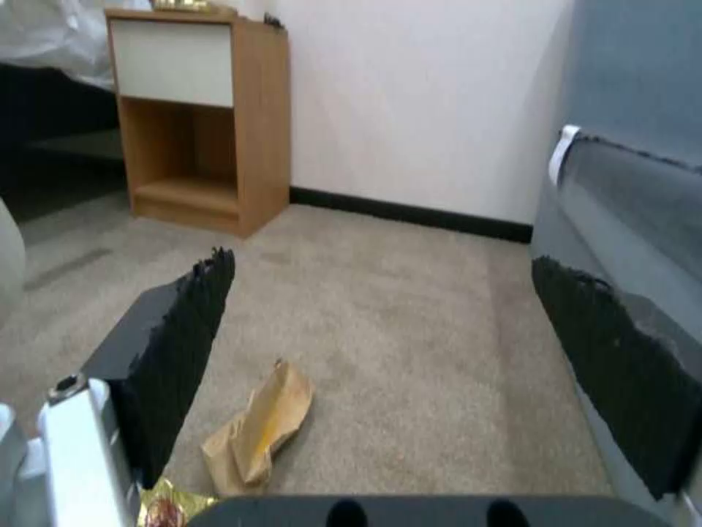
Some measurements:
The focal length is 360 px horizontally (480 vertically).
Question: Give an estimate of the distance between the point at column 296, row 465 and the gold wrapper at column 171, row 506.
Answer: 15 cm

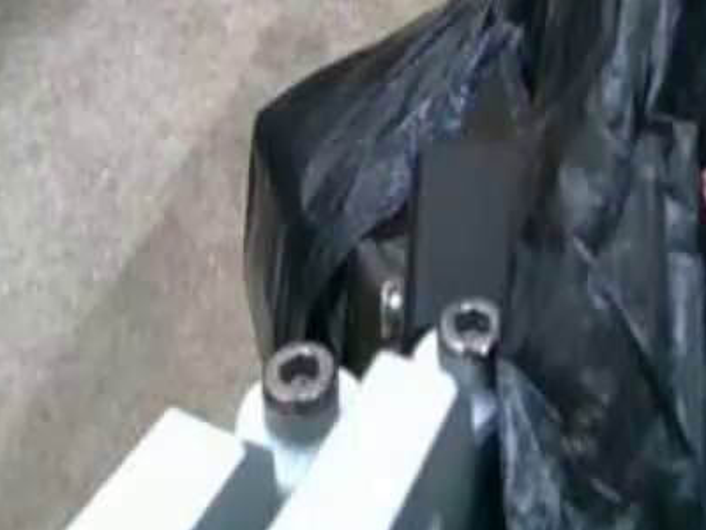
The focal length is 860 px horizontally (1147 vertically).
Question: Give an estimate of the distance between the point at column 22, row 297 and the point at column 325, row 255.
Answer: 43 cm

